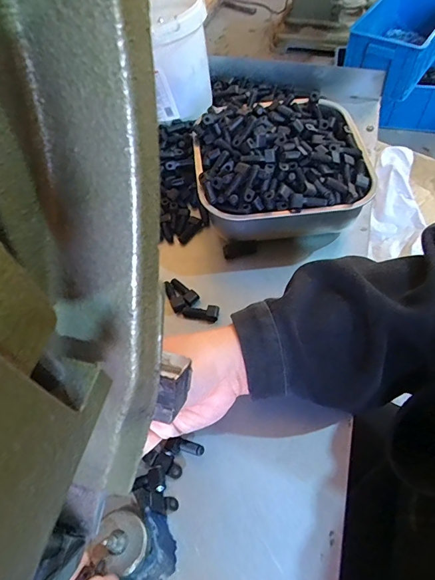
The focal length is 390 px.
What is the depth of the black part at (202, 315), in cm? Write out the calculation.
Opposite edges: (181, 311), (218, 316)
Real size ~ 3.7 cm
Size in pixels = sqrt((218 - 181)**2 + (316 - 311)**2) = 37 px
Distance from the camera = focal length * real size / size in pixels = 390 * 3.7 / 37 = 39.0 cm
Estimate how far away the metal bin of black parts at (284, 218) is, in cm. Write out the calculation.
Opposite edges: (200, 202), (369, 155)
Real size ~ 19.6 cm
Size in pixels = sqrt((369 - 200)**2 + (202 - 155)**2) = 175 px
Distance from the camera = focal length * real size / size in pixels = 390 * 19.6 / 175 = 43.7 cm
